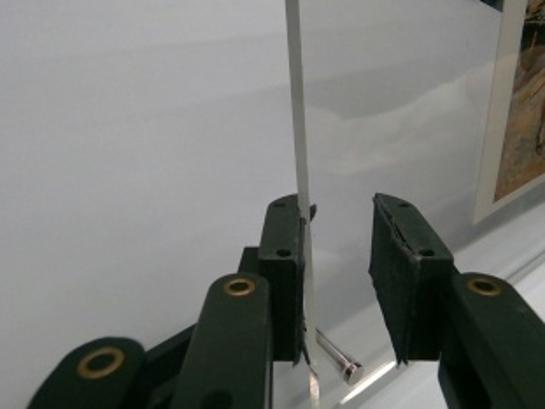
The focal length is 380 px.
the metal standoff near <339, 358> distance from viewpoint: 137 millimeters
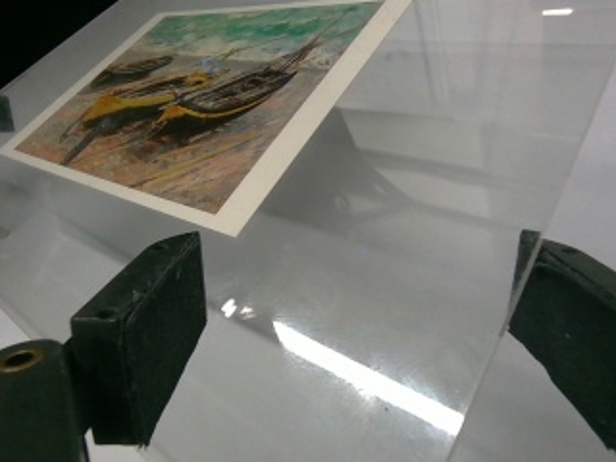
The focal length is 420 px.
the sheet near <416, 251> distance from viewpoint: 168 millimeters
